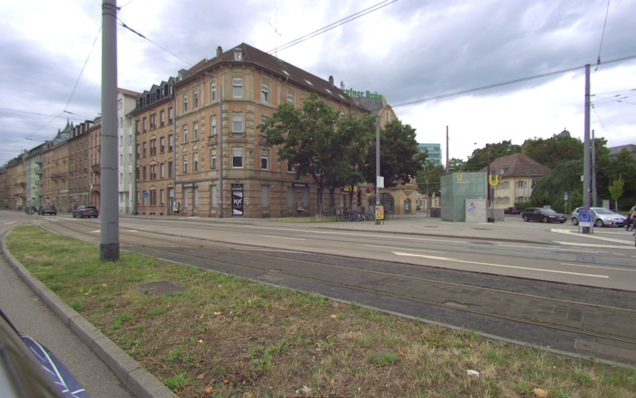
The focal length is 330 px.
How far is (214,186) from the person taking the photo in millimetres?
34781

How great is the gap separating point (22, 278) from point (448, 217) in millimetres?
28713

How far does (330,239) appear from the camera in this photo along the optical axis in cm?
1470

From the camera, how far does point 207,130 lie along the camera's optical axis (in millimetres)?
35394

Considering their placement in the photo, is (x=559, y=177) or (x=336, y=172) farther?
(x=559, y=177)

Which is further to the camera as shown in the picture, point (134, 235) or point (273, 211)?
point (273, 211)

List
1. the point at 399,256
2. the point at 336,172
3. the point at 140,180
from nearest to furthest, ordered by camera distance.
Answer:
the point at 399,256 < the point at 336,172 < the point at 140,180

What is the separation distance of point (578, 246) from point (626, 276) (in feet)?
22.6

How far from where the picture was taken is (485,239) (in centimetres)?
1526

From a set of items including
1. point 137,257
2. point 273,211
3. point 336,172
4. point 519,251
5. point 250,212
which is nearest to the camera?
point 137,257

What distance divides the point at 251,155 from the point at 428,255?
26.4 m

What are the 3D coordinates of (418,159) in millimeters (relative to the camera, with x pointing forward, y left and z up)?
(43192, -13809, 4923)

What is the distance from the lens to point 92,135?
6036 centimetres

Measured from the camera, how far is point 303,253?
33.2 feet

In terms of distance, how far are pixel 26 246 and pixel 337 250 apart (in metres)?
9.99

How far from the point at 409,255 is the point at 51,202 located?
80731 millimetres

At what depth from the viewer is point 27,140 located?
2180 cm

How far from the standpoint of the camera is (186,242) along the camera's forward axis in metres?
13.2

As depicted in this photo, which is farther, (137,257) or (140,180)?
(140,180)

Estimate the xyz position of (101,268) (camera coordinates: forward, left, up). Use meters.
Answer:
(7.17, 4.60, -1.48)

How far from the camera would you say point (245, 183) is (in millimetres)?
33468

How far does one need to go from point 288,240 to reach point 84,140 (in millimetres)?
66468

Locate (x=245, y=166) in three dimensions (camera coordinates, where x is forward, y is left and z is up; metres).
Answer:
(33.47, 6.79, 3.07)
